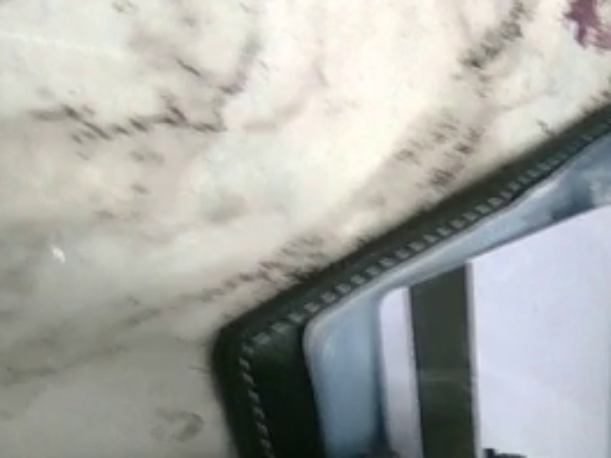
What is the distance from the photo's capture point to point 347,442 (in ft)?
0.456

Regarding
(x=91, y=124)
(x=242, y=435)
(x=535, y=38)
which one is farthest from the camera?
(x=535, y=38)

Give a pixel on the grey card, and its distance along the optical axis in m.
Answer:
(540, 335), 0.160 m

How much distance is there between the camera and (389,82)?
0.437ft

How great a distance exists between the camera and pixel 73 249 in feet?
0.357

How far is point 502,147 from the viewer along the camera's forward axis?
0.155 metres

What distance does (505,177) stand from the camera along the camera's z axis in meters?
0.155

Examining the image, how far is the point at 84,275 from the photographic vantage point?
0.362 ft

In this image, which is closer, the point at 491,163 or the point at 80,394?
the point at 80,394

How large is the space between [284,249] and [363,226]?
15 millimetres

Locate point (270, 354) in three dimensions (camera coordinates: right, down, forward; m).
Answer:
(-0.005, 0.017, 0.127)

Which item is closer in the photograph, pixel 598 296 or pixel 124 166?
pixel 124 166

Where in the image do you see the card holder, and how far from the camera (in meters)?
[254, 391], 0.127 meters

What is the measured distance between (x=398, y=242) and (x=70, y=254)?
5.0cm

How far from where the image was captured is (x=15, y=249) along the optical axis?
0.342 ft

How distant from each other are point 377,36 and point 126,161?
0.040 meters

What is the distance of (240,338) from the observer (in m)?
0.125

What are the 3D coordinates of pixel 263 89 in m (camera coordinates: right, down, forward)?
(-0.005, -0.017, 0.120)

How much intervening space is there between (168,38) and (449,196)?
0.057 m
